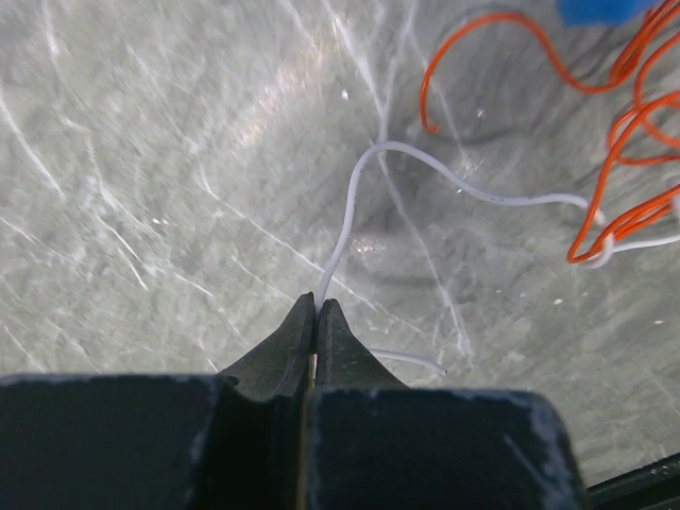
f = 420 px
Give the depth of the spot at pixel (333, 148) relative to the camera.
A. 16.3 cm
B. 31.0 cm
A
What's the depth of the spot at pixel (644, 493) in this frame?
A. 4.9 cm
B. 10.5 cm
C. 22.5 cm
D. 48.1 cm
C
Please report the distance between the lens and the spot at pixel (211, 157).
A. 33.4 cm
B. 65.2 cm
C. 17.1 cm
C
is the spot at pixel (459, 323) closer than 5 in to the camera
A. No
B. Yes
A
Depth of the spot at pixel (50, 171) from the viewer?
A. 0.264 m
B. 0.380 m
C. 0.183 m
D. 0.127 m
C
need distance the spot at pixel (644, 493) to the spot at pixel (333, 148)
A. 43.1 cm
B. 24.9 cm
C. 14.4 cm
B
